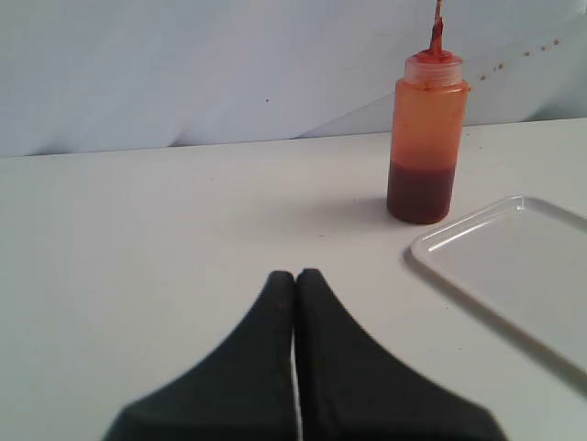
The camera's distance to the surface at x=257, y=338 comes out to 83 millimetres.
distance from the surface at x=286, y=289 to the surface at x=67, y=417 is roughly 276 millimetres
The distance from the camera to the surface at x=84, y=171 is 627 millimetres.
